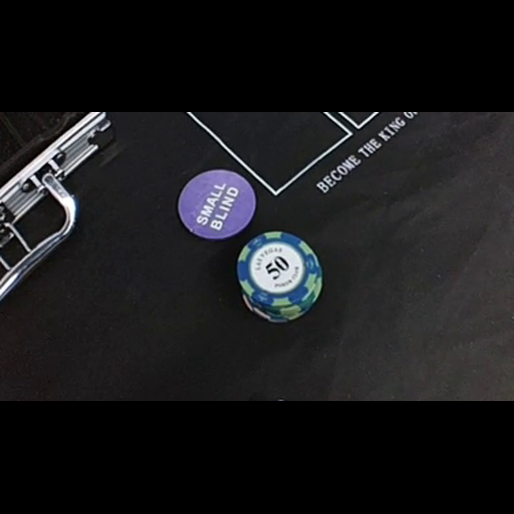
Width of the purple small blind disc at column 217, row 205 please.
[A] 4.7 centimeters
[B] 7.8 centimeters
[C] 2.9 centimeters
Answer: A
